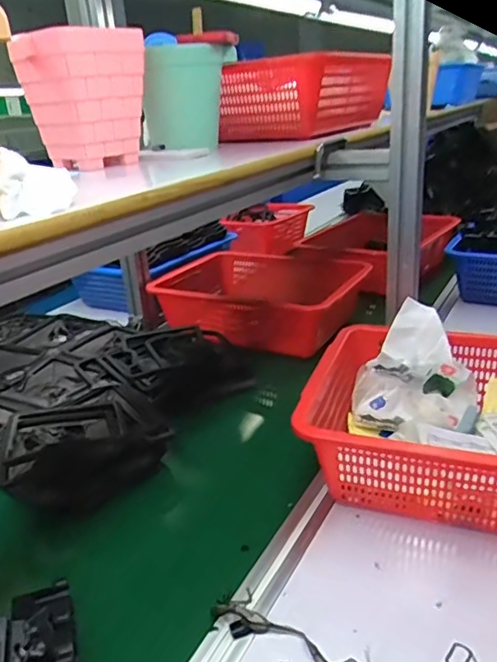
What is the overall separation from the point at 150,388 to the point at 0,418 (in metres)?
0.228

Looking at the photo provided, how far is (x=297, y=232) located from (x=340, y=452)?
1176mm

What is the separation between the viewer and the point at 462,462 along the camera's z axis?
1.729 ft

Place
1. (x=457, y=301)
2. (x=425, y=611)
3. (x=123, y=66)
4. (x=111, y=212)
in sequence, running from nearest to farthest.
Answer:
(x=111, y=212), (x=425, y=611), (x=123, y=66), (x=457, y=301)

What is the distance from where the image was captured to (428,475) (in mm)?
565

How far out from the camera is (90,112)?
0.653 meters

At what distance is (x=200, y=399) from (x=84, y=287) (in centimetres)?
41.5

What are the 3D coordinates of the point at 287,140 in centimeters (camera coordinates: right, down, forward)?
(6.0, -29.2, 85.8)

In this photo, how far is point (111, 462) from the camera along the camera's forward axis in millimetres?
671

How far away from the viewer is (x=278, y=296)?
1271mm

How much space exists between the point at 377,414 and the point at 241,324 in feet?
1.170

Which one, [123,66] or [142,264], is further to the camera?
[142,264]

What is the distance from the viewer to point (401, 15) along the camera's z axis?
67.6cm

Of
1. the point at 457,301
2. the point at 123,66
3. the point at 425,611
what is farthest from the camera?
the point at 457,301

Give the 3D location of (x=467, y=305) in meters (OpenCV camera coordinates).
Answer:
(0.473, -0.056, 1.214)

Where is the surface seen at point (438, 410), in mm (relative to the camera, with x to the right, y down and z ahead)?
(241, 101, 715)

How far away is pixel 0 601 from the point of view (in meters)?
0.685

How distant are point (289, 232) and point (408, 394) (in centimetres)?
100.6

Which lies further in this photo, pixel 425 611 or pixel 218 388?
pixel 218 388

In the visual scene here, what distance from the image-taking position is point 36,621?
0.481 metres

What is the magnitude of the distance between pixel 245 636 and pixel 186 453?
0.669 m

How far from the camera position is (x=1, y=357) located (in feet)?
3.362

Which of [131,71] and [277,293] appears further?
[277,293]
